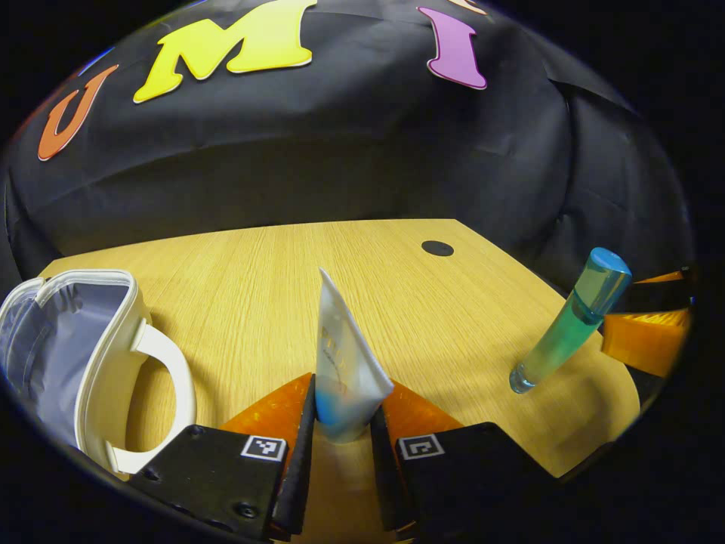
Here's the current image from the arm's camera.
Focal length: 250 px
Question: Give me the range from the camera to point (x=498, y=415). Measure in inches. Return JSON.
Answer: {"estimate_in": 5.4}

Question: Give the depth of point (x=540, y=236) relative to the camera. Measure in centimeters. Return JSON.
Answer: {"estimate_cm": 46.6}

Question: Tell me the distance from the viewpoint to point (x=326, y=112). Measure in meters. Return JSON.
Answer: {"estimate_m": 0.291}

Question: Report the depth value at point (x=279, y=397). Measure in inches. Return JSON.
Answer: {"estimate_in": 4.1}

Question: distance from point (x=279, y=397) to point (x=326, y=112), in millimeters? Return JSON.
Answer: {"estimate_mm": 403}

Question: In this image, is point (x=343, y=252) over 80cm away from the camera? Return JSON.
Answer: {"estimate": false}

